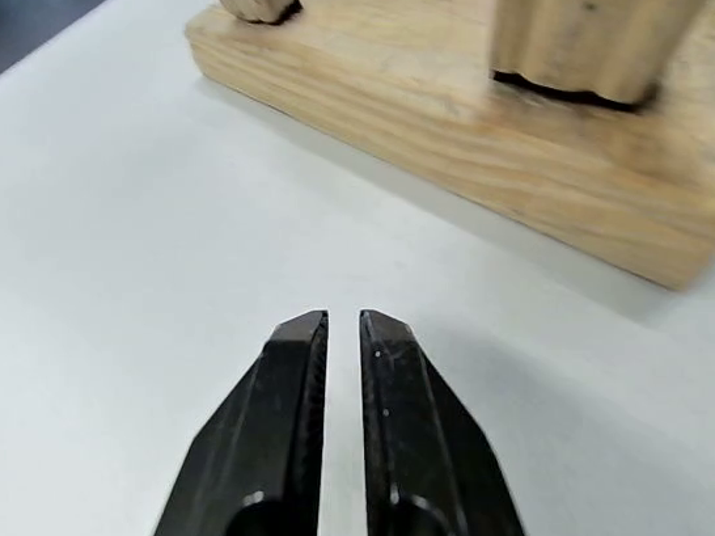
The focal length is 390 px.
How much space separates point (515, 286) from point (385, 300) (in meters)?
0.040

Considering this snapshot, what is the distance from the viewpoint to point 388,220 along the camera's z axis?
0.490 ft

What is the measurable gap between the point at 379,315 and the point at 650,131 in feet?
0.272

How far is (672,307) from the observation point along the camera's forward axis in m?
0.107

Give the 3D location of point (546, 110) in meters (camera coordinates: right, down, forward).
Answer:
(0.053, -0.044, 0.117)

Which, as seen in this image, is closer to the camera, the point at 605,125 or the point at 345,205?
the point at 605,125

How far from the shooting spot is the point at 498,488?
0.055 metres

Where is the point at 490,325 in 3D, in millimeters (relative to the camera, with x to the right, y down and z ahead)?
(39, 17, 116)

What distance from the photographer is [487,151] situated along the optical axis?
125 millimetres

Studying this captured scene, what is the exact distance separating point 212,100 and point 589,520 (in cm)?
25.0

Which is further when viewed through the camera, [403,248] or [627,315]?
[403,248]

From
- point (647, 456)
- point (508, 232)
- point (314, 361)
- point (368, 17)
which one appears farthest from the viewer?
point (368, 17)

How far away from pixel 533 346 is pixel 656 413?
1.23 inches

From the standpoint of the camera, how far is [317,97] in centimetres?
17.8

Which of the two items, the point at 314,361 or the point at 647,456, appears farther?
the point at 647,456

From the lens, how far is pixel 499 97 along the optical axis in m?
0.125

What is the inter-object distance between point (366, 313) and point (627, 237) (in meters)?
0.076

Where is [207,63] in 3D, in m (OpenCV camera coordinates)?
(-0.085, -0.116, 0.236)

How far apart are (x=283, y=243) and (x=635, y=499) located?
0.132 meters

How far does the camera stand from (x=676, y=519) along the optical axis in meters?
0.083

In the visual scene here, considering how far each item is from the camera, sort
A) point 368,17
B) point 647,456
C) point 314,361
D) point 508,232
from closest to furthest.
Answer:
point 314,361 < point 647,456 < point 508,232 < point 368,17

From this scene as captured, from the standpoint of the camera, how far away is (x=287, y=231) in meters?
0.160

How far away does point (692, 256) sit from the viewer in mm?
100
